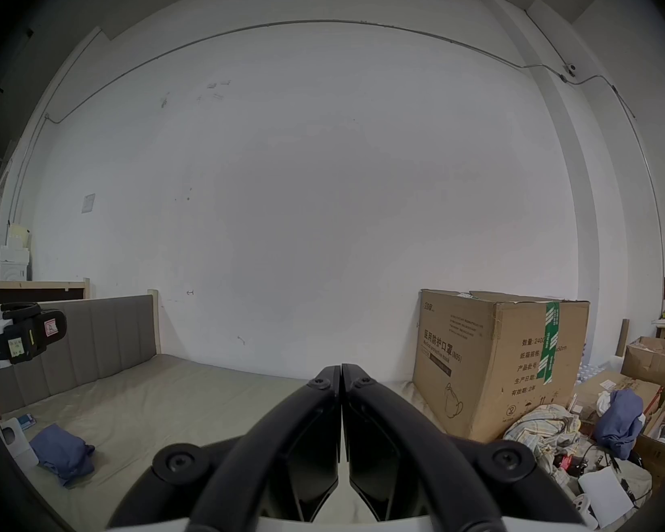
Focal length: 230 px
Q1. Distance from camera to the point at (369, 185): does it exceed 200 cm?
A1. No.

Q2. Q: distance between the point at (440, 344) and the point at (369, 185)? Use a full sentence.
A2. The distance from the point at (440, 344) to the point at (369, 185) is 84.8 cm.

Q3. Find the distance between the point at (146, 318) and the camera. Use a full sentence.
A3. The point at (146, 318) lies at roughly 102.2 cm from the camera.

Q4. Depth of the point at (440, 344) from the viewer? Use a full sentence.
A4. From the viewpoint of this photo, the point at (440, 344) is 82.1 cm away.

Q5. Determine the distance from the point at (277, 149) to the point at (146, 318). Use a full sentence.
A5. Measured point to point, the point at (277, 149) and the point at (146, 318) are 122.8 cm apart.

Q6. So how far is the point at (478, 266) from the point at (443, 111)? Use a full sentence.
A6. The estimated distance from the point at (443, 111) to the point at (478, 266) is 100.9 cm.

